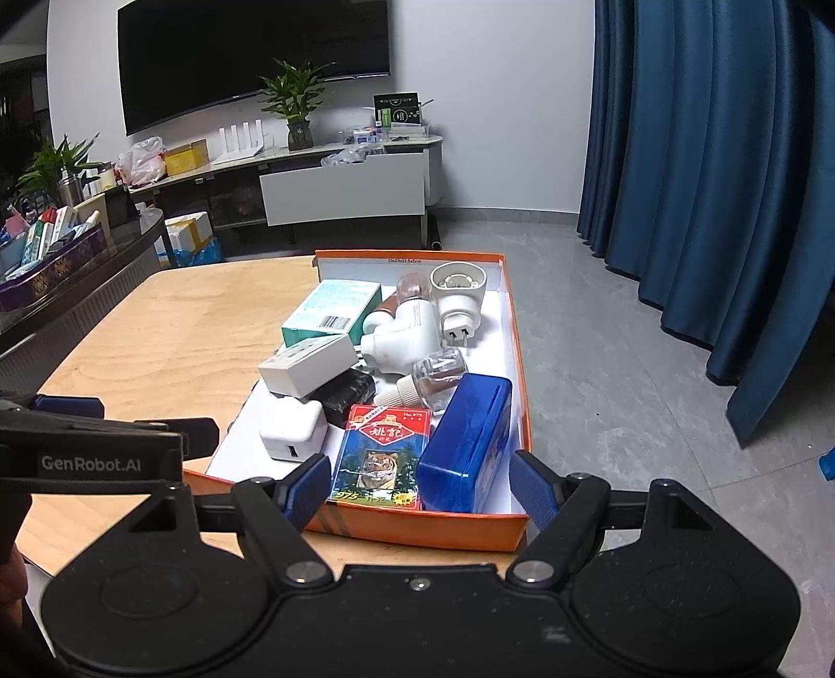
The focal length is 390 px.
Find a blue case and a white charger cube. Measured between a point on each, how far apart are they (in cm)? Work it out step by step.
Blue case: at (464, 444), depth ≈ 22.3 cm
White charger cube: at (293, 430), depth ≈ 27.6 cm
Offset across the image ≈ 12.1 cm
Depth offset = 27.6 - 22.3 = 5.3 cm
Distance = sqrt(offset across the image^2 + depth offset^2) = sqrt(12.1^2 + 5.3^2) = 13.2 cm
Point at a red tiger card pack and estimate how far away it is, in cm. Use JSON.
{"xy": [380, 457], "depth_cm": 26.9}
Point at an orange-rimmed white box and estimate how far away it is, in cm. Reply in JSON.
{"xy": [417, 529], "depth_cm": 21.5}
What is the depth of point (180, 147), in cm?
128.3
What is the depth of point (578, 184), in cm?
158.5
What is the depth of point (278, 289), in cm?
47.7
